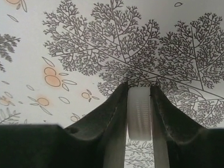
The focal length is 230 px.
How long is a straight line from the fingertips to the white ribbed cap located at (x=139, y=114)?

Estimated at 0.7 inches.

